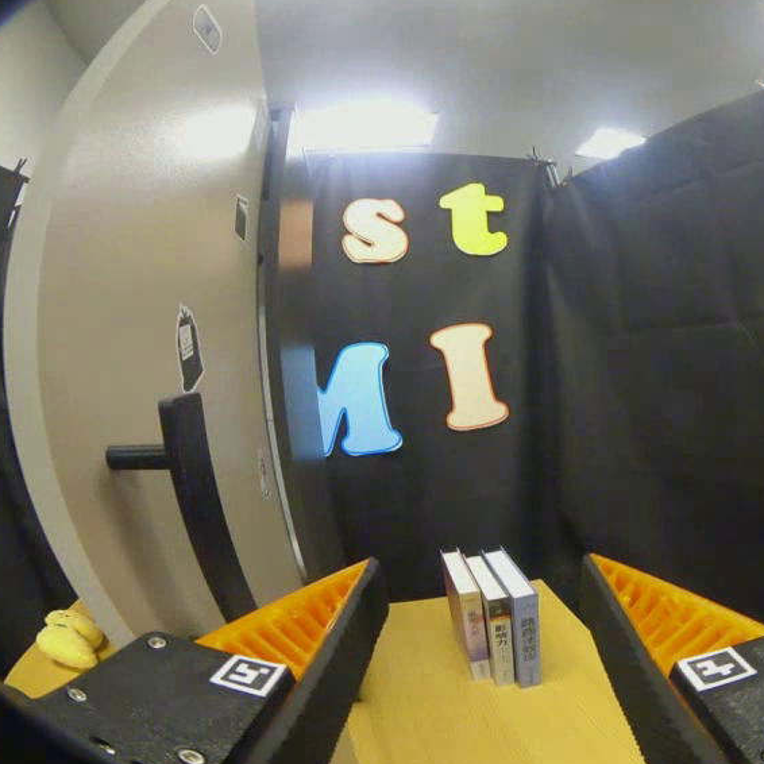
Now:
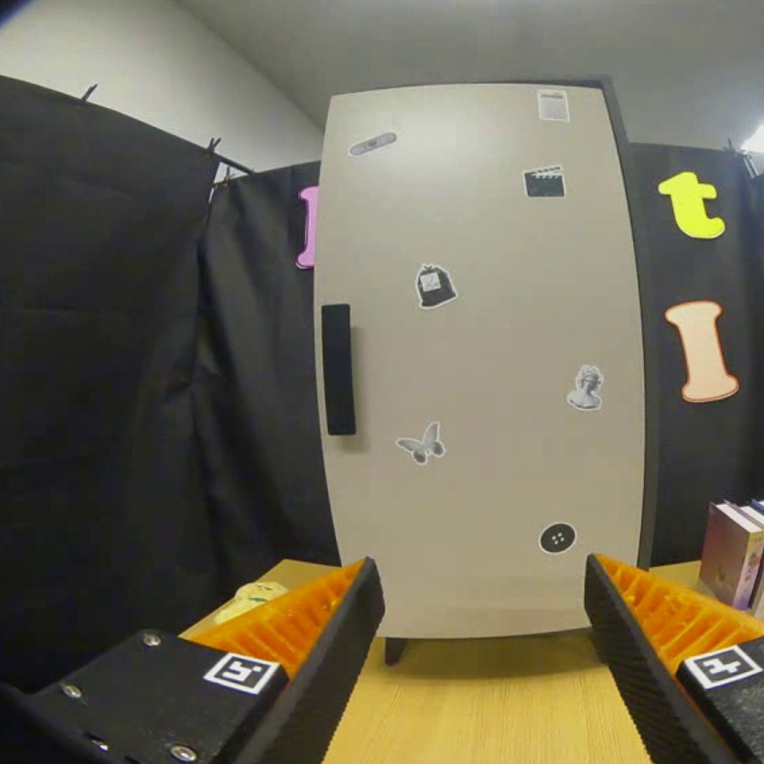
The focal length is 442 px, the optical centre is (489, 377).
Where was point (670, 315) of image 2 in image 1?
[435, 339]
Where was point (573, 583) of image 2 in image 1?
hidden
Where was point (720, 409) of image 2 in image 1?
[487, 437]
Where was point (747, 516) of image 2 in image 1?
[468, 570]
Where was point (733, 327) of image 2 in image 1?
[506, 350]
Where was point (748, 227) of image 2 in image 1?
[535, 242]
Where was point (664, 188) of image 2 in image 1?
[446, 201]
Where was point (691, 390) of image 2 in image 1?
[456, 418]
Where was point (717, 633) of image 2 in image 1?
on the gripper
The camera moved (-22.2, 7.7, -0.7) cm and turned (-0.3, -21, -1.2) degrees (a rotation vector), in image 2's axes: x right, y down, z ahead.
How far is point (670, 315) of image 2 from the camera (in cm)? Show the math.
Match in image 1: (435, 339)
Lens distortion: too large to triangulate
Depth: about 115.2 cm
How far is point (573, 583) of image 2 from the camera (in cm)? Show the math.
Match in image 1: hidden, so can't triangulate
Depth: about 42.8 cm
